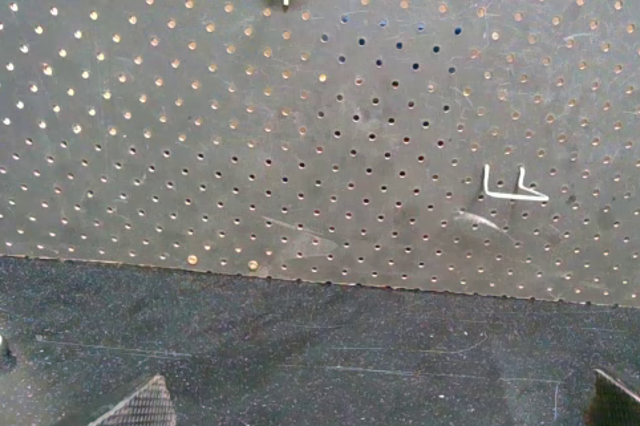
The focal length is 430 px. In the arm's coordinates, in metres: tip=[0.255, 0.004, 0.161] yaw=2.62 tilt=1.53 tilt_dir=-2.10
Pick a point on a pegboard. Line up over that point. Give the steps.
Pegboard: pixel (349, 133)
Going straight down, the gripper lands: below the picture
Gap right in the picture ≈ -0.029 m
Gap up in the picture ≈ 0.253 m
Picture right, in the arm's axes = (cos(yaw), sin(yaw)) = (cos(2.62), sin(2.62)) = (-0.867, 0.498)
Picture up, in the arm's axes = (-sin(yaw), cos(yaw)) = (-0.498, -0.867)
Move = gap right × picture right + gap up × picture up = -0.029 × (-0.867, 0.498) + 0.253 × (-0.498, -0.867) = (-0.101, -0.234) m
Goal = tip + move = (0.255, 0.004) + (-0.101, -0.234) = (0.154, -0.230) m
Length of the move = √((-0.101)² + (-0.234)²) = 0.255 m
Lined up before the move (within 0.02 m)? 0.255 ≥ 0.02, so no
